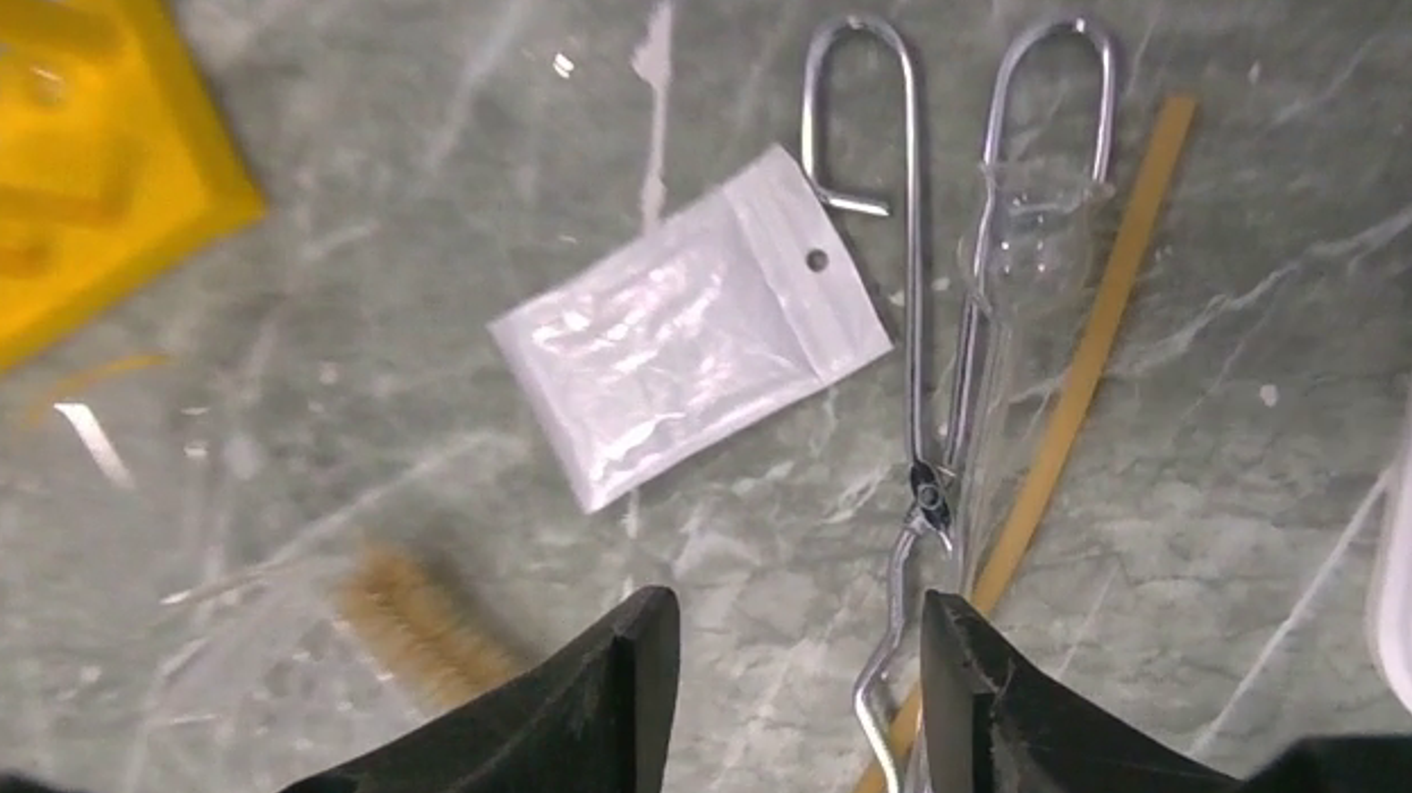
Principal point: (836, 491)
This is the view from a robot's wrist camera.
> quick one: x, y, z of the white packet from the camera in mm? axes x right, y up, z forward.
(-32, 44, 260)
> Determine the 3D coordinates of the tan rubber tube in the camera frame, defined as x right, y up, z forward, and express them in mm.
(61, 25, 243)
